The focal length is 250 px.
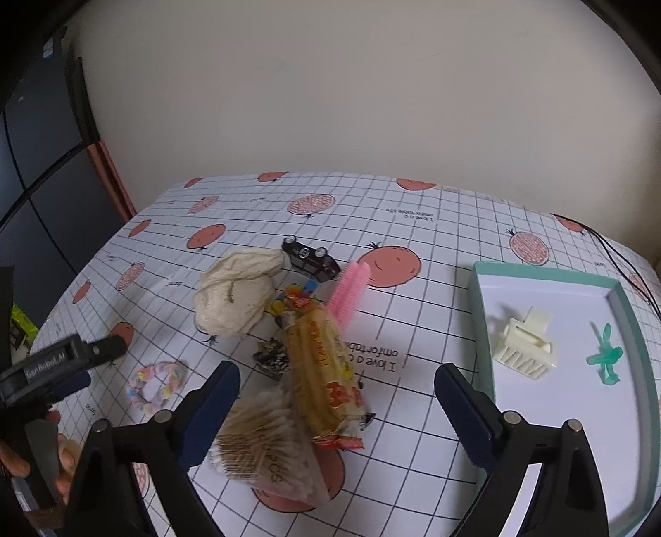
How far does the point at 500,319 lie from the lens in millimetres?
200

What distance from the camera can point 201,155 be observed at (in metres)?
0.607

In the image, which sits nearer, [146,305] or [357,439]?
[357,439]

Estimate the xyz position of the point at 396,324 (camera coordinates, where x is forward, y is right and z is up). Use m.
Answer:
(0.219, 0.054, -0.029)

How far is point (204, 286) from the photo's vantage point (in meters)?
0.227

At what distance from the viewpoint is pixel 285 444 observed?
129 mm

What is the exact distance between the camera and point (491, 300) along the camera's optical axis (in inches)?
8.42

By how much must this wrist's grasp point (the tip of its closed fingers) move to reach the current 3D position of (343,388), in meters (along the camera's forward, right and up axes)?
(0.001, 0.003, -0.015)

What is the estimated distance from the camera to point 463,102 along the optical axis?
0.932 feet

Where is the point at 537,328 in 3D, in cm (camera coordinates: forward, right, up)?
(16.0, 16.8, -3.0)

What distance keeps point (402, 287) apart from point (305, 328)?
0.429 feet

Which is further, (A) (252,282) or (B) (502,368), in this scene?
(A) (252,282)

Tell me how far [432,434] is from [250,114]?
64.0 cm

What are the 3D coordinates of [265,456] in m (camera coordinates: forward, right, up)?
(0.127, -0.043, -0.100)

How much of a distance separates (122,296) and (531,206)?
719mm

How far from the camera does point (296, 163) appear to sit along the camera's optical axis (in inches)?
19.37

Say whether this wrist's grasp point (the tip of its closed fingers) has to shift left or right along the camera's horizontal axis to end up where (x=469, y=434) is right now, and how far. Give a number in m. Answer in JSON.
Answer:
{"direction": "right", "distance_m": 0.045}

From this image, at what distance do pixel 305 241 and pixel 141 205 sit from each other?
136.0 cm

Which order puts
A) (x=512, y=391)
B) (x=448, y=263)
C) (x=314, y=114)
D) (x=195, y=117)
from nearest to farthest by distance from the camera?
1. (x=512, y=391)
2. (x=448, y=263)
3. (x=314, y=114)
4. (x=195, y=117)

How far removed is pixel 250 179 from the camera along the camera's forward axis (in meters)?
0.503

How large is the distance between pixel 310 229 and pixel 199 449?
30.4 centimetres

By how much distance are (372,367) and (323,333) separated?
71mm

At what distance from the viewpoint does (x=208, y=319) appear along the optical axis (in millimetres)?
228

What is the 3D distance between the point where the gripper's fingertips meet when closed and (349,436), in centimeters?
4.8

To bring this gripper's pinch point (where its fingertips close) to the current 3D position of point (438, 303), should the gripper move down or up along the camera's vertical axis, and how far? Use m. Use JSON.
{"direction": "up", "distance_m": 0.025}

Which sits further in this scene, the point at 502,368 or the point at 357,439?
the point at 502,368

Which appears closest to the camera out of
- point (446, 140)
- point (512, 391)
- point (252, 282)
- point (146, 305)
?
point (512, 391)
